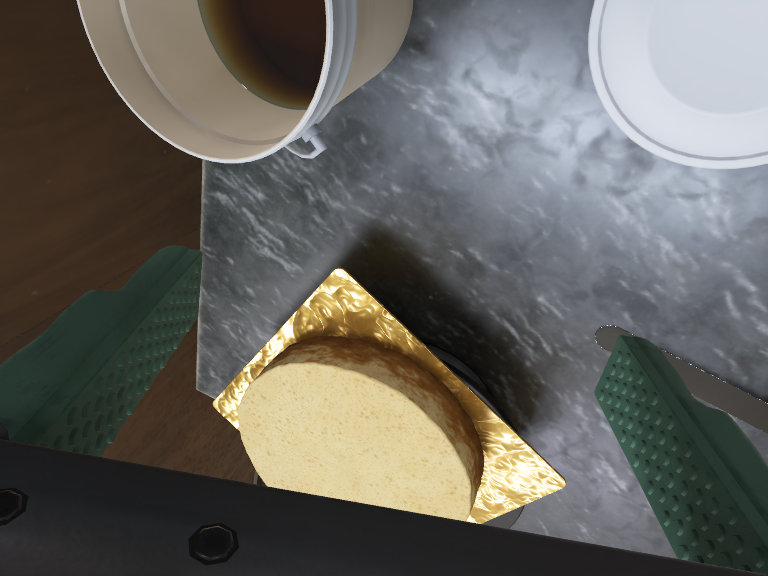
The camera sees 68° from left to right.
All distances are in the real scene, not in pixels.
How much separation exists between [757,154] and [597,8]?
0.16 meters

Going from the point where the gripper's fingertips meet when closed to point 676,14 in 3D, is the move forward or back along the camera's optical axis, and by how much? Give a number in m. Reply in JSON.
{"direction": "forward", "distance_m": 0.248}

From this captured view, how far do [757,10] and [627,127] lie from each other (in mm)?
107

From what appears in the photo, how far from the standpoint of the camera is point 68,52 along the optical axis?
78.8 cm

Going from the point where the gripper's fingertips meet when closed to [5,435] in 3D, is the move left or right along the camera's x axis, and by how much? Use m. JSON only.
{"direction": "left", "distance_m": 0.057}

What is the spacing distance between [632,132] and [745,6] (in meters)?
0.10

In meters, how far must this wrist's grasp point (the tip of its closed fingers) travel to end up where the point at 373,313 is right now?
0.39

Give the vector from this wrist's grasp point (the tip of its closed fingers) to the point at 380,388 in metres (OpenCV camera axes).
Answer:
(-0.010, 0.082, 0.363)

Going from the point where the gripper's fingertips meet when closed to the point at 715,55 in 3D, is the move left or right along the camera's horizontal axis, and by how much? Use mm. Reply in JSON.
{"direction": "right", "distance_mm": 229}

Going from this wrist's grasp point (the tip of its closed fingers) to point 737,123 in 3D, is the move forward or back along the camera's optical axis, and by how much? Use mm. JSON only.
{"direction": "forward", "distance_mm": 264}

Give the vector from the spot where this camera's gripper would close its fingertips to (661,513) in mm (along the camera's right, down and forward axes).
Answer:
(51, 37, -35)

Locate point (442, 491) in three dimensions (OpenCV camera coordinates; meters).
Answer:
(0.057, 0.197, 0.549)

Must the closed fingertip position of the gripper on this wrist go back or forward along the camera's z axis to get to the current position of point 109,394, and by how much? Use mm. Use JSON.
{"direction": "back", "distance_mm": 51}

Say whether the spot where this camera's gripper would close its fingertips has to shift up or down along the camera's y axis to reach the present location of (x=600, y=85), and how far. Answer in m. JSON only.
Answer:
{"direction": "up", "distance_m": 0.167}

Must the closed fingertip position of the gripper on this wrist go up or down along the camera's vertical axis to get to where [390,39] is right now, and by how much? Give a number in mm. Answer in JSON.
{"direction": "up", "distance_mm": 206}

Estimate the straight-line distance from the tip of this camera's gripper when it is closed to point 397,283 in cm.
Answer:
46.8

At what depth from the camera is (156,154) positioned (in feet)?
3.41

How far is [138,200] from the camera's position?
104.4 cm

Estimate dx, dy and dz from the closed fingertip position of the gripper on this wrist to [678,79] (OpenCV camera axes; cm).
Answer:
(21.1, -16.4, 26.6)

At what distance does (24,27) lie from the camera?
0.72 meters
